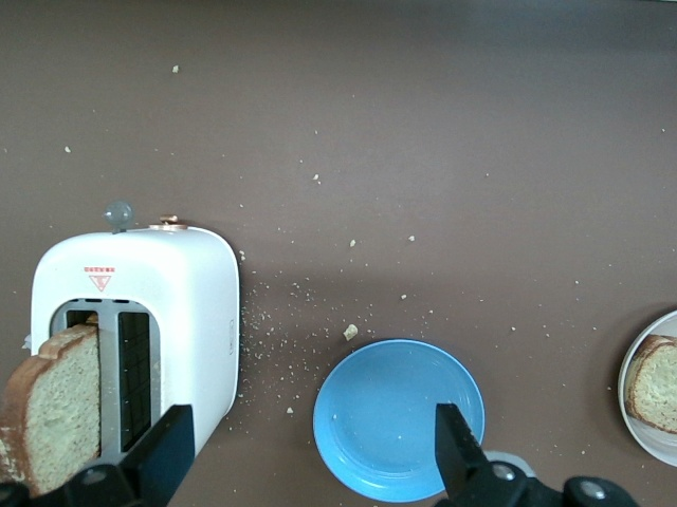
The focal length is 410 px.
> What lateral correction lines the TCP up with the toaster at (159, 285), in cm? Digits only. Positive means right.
-13.3
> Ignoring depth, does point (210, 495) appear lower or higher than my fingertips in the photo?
lower
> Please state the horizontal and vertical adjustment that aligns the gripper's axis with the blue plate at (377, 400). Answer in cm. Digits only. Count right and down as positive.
+5.1, +13.5
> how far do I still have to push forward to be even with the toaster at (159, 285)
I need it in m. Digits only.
0.156
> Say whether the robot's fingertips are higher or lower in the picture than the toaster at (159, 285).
lower
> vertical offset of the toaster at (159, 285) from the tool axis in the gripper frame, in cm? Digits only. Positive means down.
-2.7
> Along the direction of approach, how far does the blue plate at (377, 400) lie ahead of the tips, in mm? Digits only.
311
